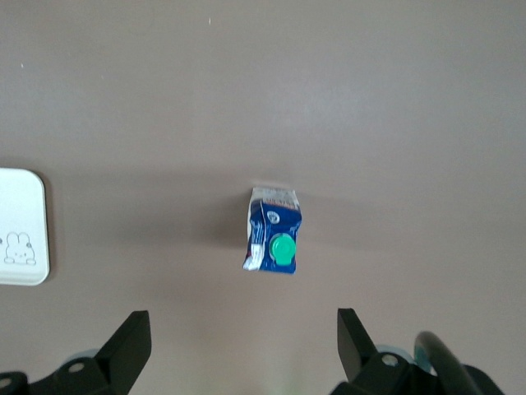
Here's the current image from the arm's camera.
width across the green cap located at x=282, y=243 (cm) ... 3.0
